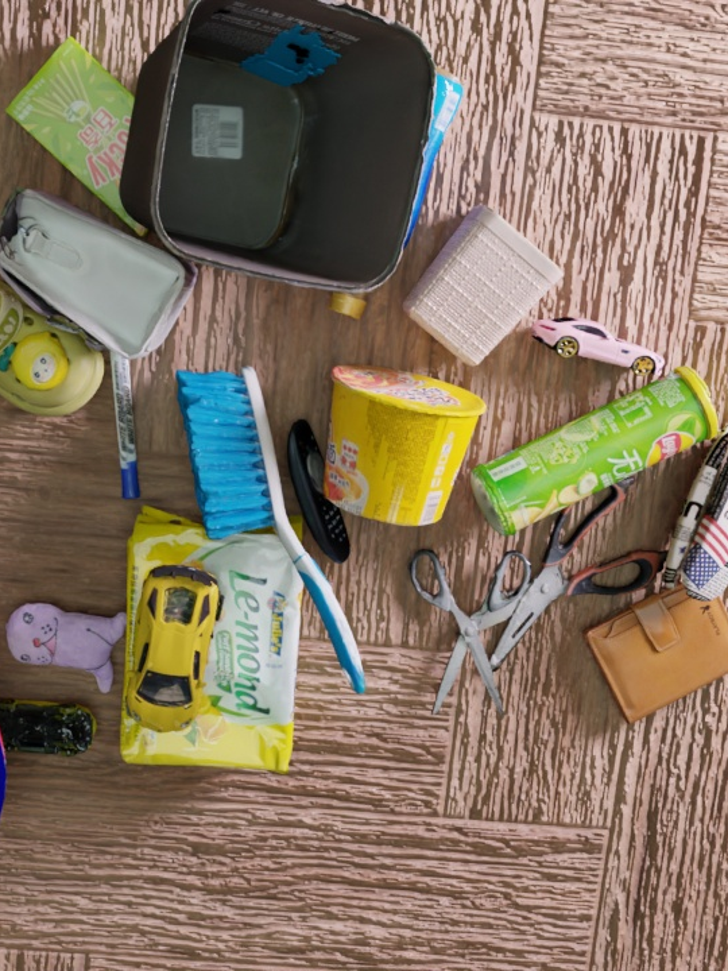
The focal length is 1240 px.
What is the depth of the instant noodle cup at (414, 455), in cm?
107.8
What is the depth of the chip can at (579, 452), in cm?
111.3
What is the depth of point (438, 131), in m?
1.036
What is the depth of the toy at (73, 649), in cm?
113.5
